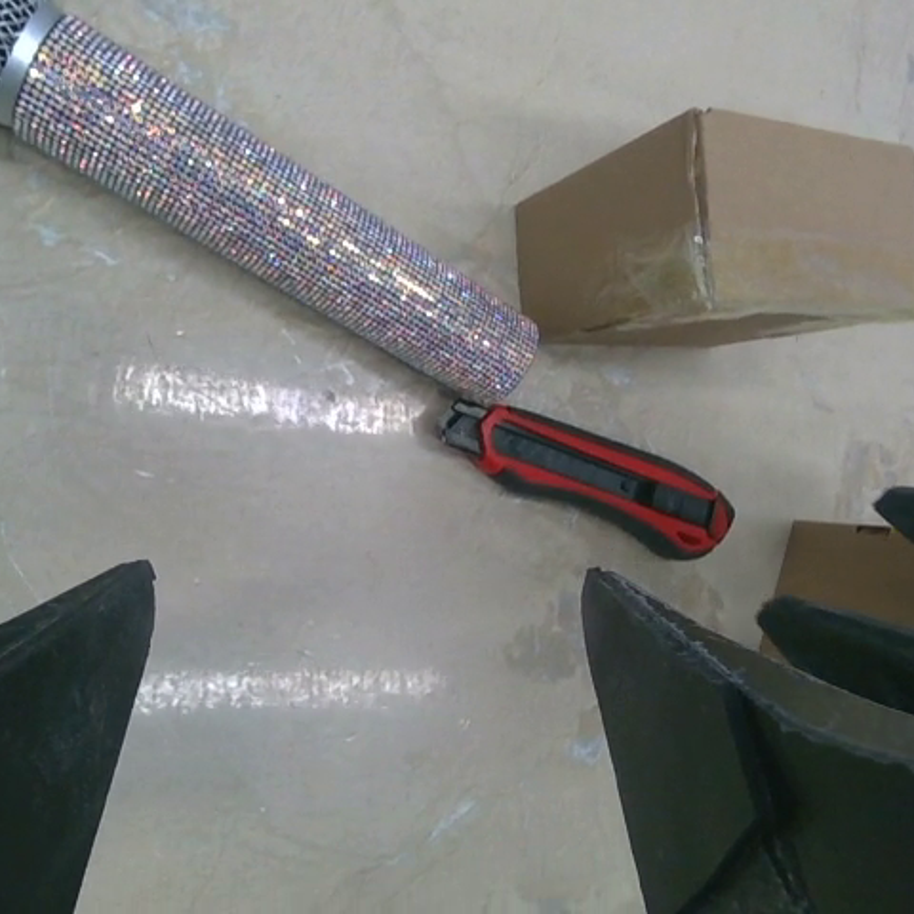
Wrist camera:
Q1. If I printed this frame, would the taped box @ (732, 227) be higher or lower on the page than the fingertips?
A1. Higher

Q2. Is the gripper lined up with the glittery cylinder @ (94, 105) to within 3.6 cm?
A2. Nope

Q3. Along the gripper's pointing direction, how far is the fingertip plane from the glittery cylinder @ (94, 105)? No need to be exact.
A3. Roughly 5 in

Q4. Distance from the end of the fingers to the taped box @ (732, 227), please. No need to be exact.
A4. Roughly 7 in

